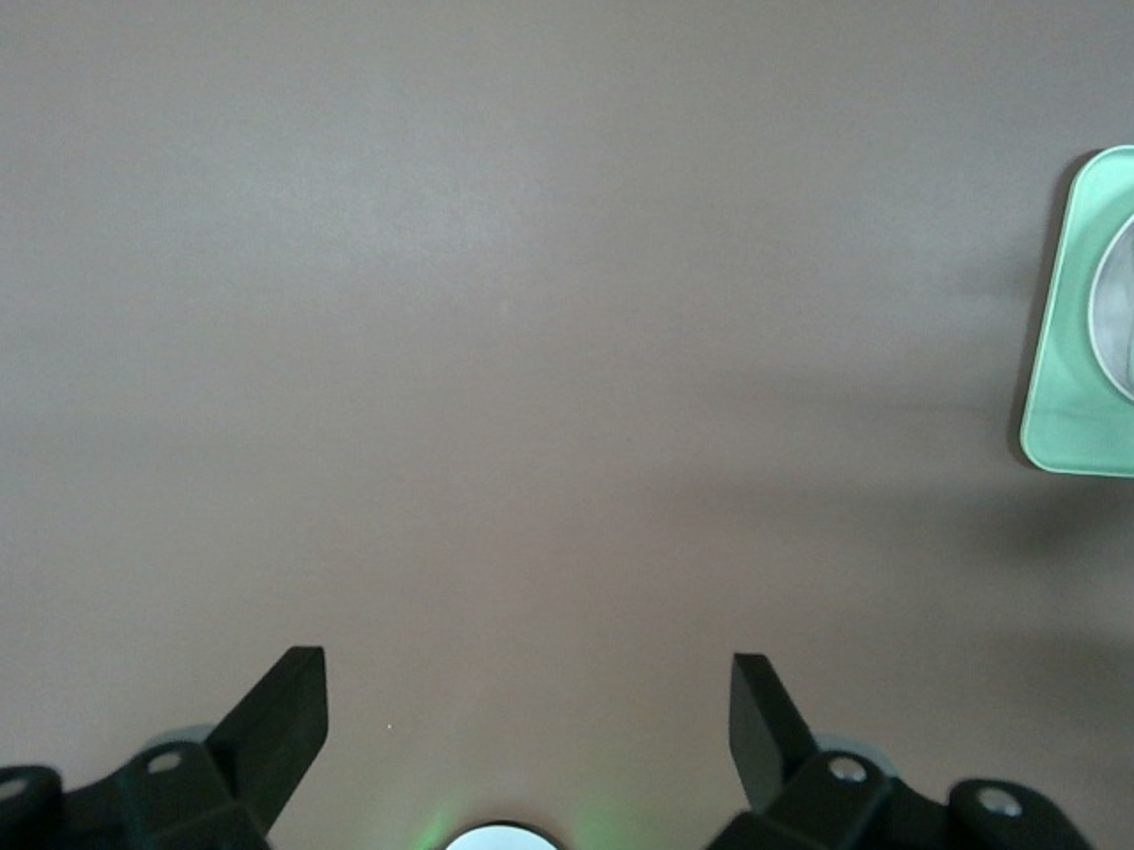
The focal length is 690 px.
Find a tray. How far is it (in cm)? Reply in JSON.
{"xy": [1081, 356], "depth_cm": 57.2}
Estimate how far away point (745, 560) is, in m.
0.63
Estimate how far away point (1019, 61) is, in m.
0.54
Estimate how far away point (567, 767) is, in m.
0.68
